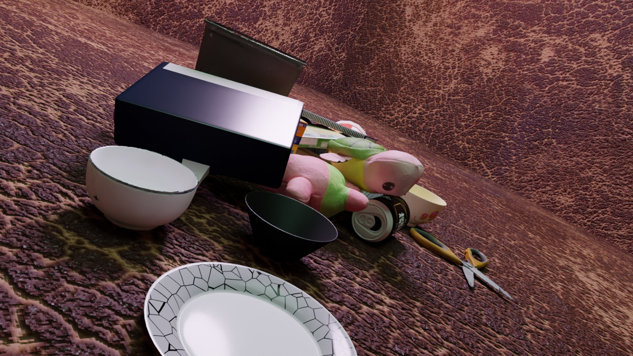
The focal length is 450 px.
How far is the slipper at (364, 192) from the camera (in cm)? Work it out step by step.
Opposite edges: (308, 148), (379, 196)
True size parallel to the image plane ≈ 18.8 cm
Size in the image = √((379 − 308)² + (196 − 148)²) = 86 px
Distance = focal length × true size / size in the image = 450 × 18.8 / 86 = 98.4 cm
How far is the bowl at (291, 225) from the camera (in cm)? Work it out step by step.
Opposite edges: (245, 202), (337, 235)
True size parallel to the image plane ≈ 12.3 cm
Size in the image = √((337 − 245)² + (235 − 202)²) = 98 px
Distance = focal length × true size / size in the image = 450 × 12.3 / 98 = 56.5 cm
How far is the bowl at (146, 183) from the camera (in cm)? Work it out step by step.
Opposite edges: (85, 175), (206, 175)
True size parallel to the image plane ≈ 13.1 cm
Size in the image = 206 − 85 = 121 px
Distance = focal length × true size / size in the image = 450 × 13.1 / 121 = 48.7 cm
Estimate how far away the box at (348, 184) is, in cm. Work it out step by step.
Opposite edges: (297, 149), (361, 190)
True size parallel to the image plane ≈ 15.3 cm
Size in the image = √((361 − 297)² + (190 − 149)²) = 76 px
Distance = focal length × true size / size in the image = 450 × 15.3 / 76 = 90.6 cm
